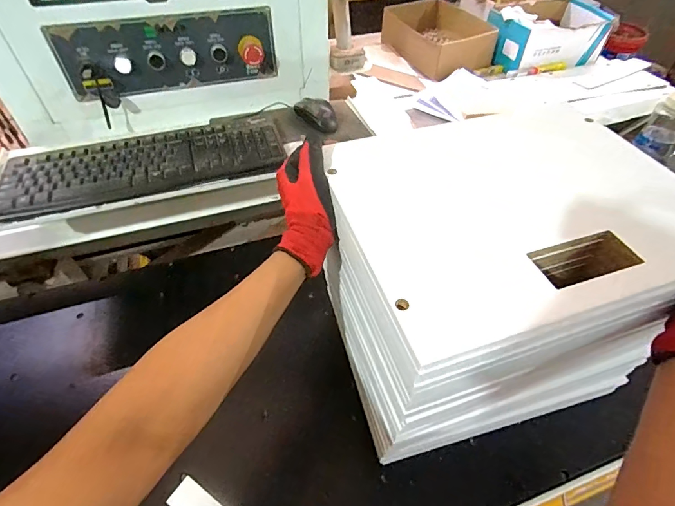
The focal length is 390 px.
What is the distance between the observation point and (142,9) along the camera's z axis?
0.656 metres

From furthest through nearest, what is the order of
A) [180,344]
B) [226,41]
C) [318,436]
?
[226,41] → [318,436] → [180,344]

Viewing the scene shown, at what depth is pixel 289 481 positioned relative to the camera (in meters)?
0.568

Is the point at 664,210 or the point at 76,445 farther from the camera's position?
the point at 664,210

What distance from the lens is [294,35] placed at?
2.467 feet

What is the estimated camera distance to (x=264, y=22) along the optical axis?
0.722 m

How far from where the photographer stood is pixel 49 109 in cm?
70.4

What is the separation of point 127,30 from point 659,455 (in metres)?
0.896

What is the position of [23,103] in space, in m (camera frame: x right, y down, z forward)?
(-0.546, -0.260, 0.688)

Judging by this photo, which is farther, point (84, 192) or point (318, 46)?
point (318, 46)

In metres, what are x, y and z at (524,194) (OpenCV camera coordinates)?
(0.208, -0.065, 0.430)

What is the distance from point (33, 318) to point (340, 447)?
0.589 meters

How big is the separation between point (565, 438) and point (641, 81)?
100.9 cm

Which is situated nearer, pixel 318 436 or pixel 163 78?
pixel 318 436

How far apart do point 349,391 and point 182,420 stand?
337 millimetres

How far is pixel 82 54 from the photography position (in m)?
0.659

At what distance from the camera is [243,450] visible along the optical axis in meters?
0.583

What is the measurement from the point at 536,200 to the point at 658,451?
0.250 m

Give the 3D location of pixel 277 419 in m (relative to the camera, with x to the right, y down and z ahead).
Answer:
(-0.093, 0.258, 0.607)

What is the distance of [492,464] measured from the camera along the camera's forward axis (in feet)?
1.818

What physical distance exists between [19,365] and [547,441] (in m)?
0.852

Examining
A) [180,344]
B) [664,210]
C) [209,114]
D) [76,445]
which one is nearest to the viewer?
[76,445]

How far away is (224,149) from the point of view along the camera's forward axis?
26.68 inches
